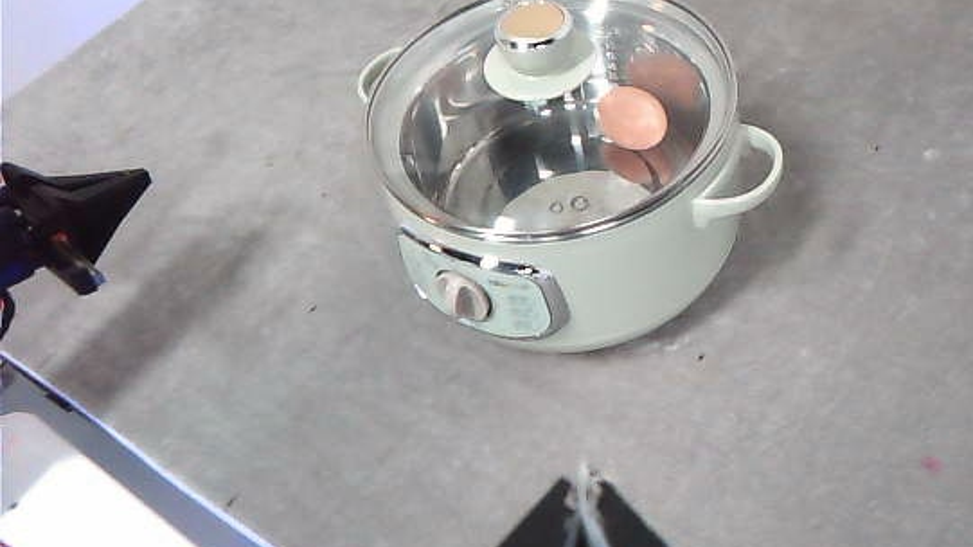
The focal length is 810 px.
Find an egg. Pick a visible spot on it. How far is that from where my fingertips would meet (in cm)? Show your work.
Where the fingertips would meet: at (589, 496), depth ~ 13.4 cm
Egg: at (633, 116), depth ~ 58.8 cm
Ahead = object depth - fingertip depth = 58.8 - 13.4 = 45.4 cm
Right of the fingertips ~ 3.2 cm
Down from the fingertips ~ -18.8 cm
Distance = sqrt(ahead**2 + right**2 + down**2) = sqrt(45.4**2 + 3.2**2 + (-18.8)**2) = 49.2 cm
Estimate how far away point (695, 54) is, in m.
0.538
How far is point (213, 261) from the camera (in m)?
0.658
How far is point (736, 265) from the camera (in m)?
0.592
